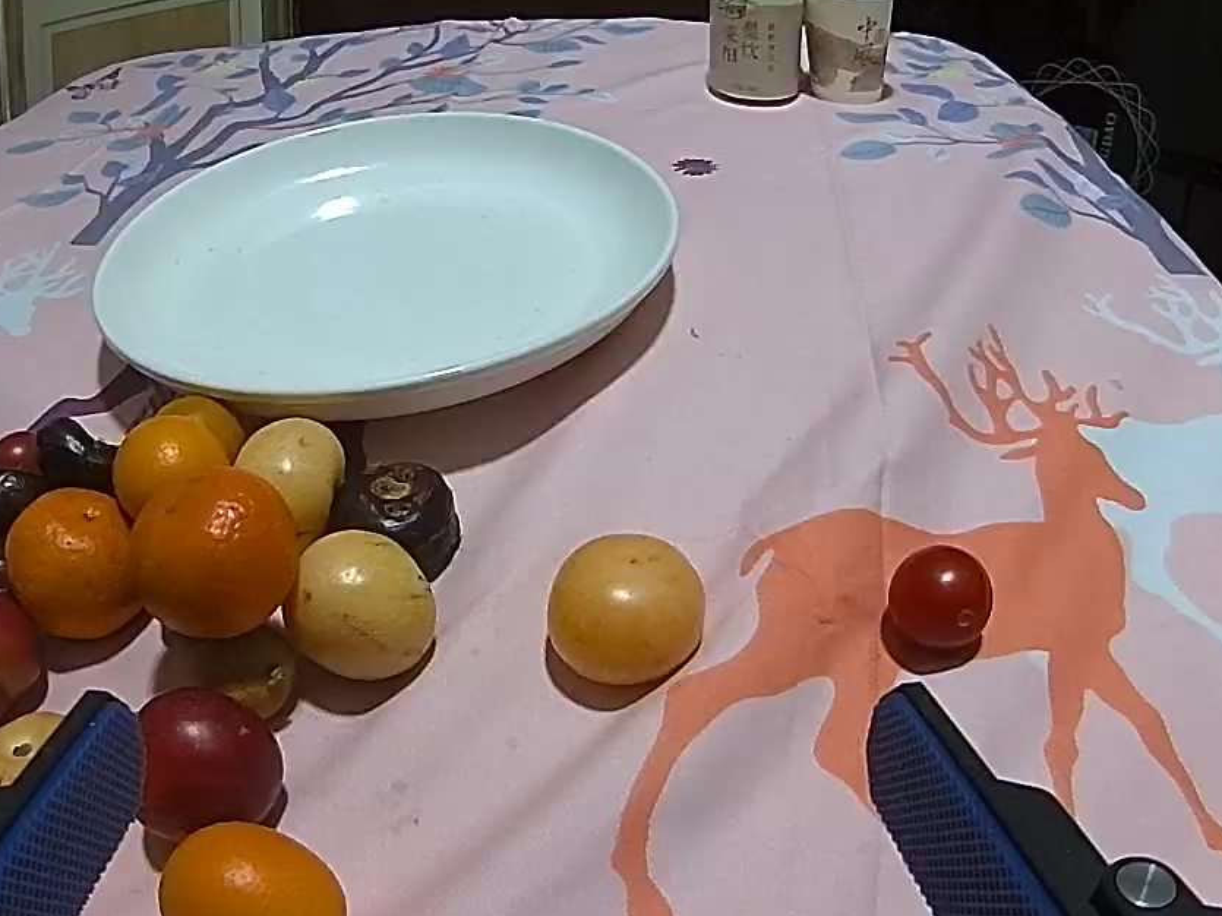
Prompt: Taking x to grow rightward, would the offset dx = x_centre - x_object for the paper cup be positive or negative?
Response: negative

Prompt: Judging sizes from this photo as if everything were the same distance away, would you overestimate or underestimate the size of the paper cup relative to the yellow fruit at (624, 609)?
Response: underestimate

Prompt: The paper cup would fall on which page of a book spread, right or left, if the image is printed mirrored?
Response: left

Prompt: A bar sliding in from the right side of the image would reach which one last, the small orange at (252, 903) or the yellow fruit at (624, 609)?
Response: the small orange

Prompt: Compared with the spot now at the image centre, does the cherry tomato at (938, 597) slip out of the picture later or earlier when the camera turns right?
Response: later

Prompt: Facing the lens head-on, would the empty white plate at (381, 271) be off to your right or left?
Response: right

